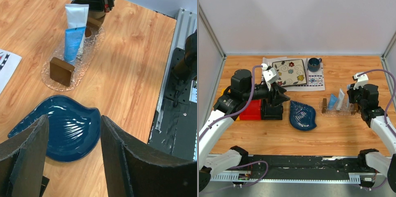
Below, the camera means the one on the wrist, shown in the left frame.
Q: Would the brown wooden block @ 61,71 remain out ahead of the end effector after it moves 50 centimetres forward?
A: Nope.
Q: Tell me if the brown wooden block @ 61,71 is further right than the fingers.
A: Nope.
